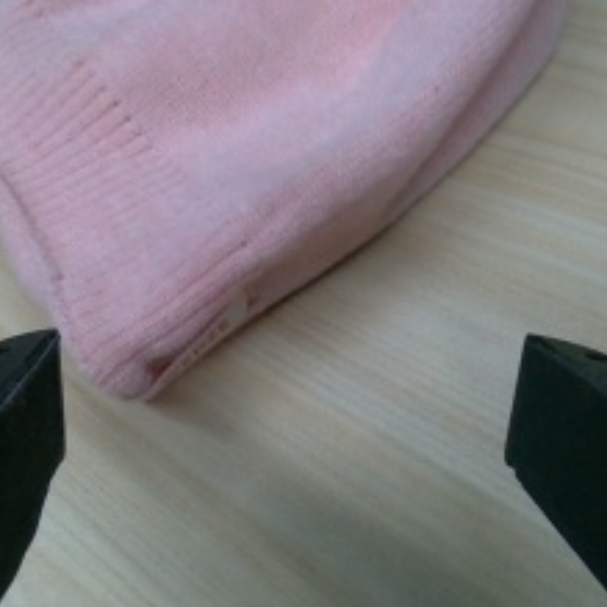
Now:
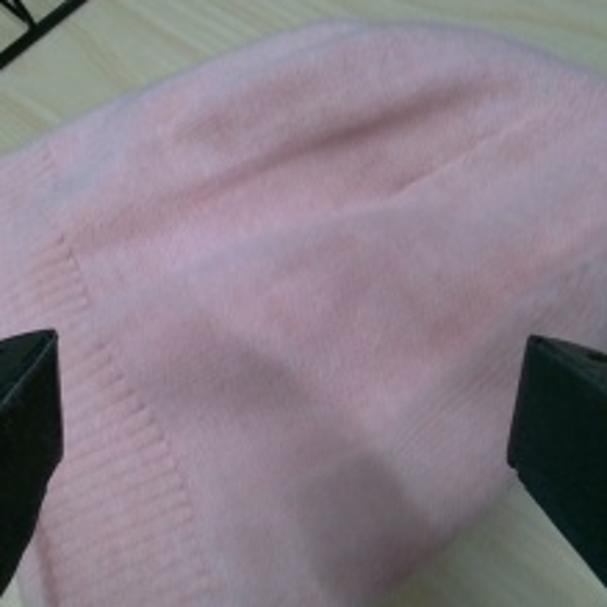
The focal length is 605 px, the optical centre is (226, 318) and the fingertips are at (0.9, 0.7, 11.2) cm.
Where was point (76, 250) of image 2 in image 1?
[45, 9]
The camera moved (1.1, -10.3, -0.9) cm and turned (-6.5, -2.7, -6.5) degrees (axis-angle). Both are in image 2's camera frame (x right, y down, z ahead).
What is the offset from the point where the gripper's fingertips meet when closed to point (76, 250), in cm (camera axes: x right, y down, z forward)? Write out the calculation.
Same point in image 1: (45, 9)
Lens distortion: small
Without the rotation = (45, 9) rotated by (6.5, 2.7, 6.5) degrees = (106, -97)
Parallax in y = -97 - 250 = -347 px
Pixels from centre = -97 - 318 = -415 px
Depth = (focal length × move down - pixels from centre × move ahead) / parallax = (605 × (-10.3) - (-415) × (-0.9)) / (-347) = (-6231.5 - 373.5) / (-347) = -6605 / (-347) = 19.0 cm
Right of the camera = (x - centre x) × depth / focal length = (76 - 226) × 19.0 / 605 = -4.7 cm
Down from the camera = (y - centre y) × depth / focal length = (250 - 318) × 19.0 / 605 = -2.1 cm
From the fingertips = (right, down, depth) - fingertips = (-4.7, -2.1, 19.0) - (0.9, 0.7, 11.2) = (-5.6, -2.8, 7.8) cm
Between the fingers? no
